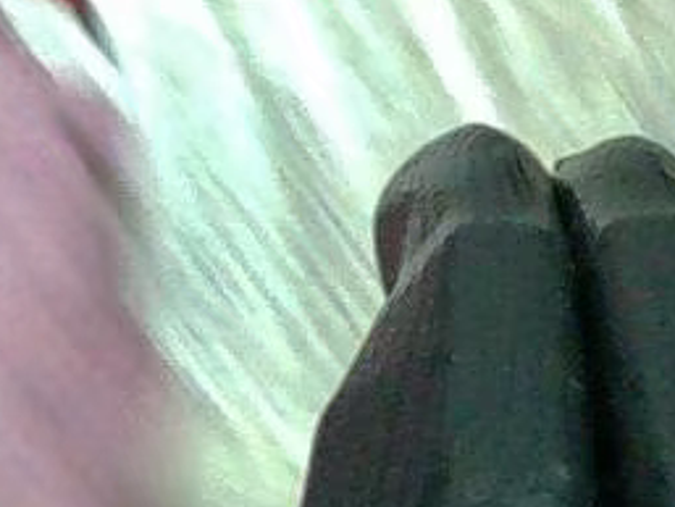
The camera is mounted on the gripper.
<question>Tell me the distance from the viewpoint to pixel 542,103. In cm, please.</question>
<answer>about 31.0 centimetres</answer>
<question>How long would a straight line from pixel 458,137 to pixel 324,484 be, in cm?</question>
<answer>about 4.0 centimetres</answer>
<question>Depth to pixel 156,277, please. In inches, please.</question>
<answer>about 9.2 inches</answer>
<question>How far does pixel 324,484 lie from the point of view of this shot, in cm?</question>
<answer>about 6.7 centimetres</answer>
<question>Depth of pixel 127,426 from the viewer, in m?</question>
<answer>about 0.211 metres</answer>
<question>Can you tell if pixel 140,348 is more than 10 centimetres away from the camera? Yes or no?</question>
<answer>yes</answer>
